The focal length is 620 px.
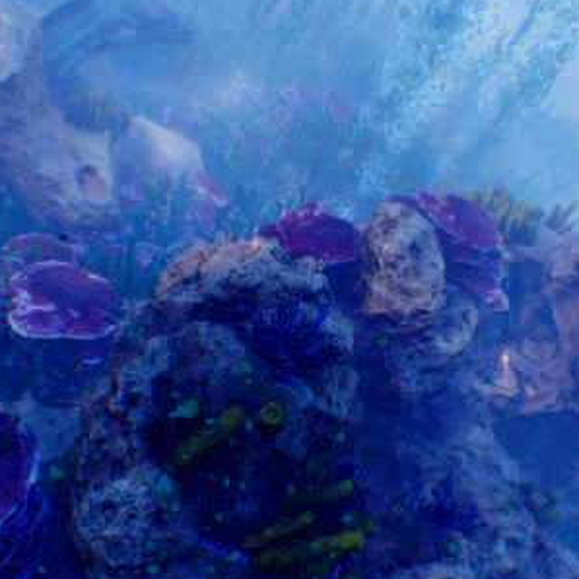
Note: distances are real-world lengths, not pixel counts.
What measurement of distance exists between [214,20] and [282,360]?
14.0 m

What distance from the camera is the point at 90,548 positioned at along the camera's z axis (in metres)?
3.70

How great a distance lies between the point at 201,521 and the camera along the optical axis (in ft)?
13.2

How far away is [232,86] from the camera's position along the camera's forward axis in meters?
13.8

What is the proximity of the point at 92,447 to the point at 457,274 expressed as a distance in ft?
14.7

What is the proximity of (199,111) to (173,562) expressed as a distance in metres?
11.2

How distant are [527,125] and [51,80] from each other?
55.0 ft

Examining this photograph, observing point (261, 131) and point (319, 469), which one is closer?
point (319, 469)

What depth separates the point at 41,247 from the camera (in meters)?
7.22

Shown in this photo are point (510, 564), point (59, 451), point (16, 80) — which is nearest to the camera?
point (510, 564)

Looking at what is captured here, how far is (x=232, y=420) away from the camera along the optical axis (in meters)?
3.72

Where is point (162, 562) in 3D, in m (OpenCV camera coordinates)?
(-0.77, 1.67, 3.83)

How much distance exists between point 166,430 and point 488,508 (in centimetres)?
311

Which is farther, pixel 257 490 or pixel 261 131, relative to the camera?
pixel 261 131

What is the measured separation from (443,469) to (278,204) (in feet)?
17.3

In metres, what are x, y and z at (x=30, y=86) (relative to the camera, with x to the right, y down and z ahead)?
(-3.18, -2.50, 7.89)

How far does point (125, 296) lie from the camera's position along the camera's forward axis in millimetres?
7251

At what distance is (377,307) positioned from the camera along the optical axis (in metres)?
5.73

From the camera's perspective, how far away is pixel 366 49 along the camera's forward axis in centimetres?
1870

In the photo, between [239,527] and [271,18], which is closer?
[239,527]

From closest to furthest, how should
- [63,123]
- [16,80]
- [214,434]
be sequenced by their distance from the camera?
[214,434], [16,80], [63,123]

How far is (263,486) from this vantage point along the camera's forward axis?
420cm

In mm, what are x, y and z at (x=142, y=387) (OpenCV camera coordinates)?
(-877, 596, 3816)
